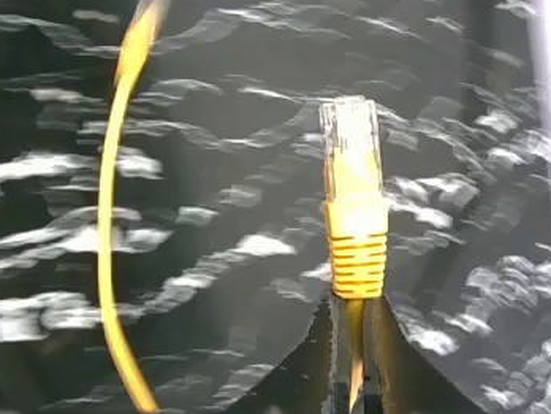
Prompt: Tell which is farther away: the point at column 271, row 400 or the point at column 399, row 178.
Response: The point at column 399, row 178.

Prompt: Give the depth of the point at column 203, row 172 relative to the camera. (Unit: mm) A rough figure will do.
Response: 396 millimeters.

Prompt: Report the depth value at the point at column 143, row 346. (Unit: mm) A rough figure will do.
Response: 380 millimeters.

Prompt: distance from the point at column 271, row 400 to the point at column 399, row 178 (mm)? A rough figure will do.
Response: 418 millimeters.

